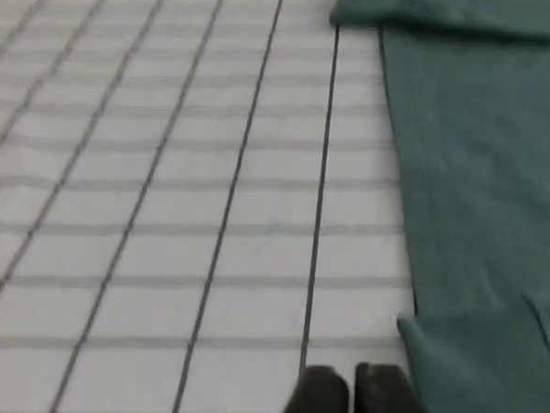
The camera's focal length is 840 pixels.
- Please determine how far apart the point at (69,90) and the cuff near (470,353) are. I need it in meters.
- roughly 0.334 m
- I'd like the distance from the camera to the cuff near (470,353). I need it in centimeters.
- roughly 34.0 cm
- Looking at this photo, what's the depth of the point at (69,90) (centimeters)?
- roughly 55.8 cm
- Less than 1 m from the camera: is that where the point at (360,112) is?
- yes
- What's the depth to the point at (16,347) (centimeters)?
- roughly 36.6 cm
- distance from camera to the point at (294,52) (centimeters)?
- roughly 58.7 cm
